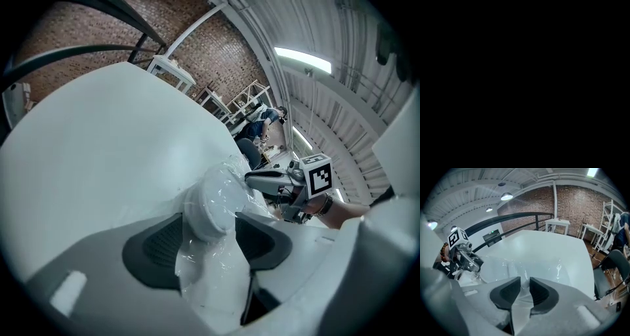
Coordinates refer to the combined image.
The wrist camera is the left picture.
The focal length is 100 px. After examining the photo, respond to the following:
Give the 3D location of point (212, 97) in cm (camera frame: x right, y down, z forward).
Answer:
(6.1, -163.6, 210.8)

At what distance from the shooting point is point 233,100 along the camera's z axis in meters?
2.685

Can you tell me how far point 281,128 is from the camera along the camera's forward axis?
14.521 ft

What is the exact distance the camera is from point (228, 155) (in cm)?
33.7

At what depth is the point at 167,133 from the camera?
17.8cm

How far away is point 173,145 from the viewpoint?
0.173 metres

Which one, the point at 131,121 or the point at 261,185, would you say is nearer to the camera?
the point at 131,121

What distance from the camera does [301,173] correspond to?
0.165 metres

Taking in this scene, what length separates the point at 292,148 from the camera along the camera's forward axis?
4865mm

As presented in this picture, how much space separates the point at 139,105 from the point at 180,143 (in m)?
0.117

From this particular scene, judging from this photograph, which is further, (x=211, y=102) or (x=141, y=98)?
(x=211, y=102)

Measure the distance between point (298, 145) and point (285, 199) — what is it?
6597mm

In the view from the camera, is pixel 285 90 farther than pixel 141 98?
Yes

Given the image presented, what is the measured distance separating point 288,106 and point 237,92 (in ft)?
6.809

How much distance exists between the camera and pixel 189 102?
36.5 cm

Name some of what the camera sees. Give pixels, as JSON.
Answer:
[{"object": "wrapped footwear", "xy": [213, 201]}]

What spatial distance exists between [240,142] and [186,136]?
1125 mm

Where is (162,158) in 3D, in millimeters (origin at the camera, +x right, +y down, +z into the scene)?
(-70, -11, 140)
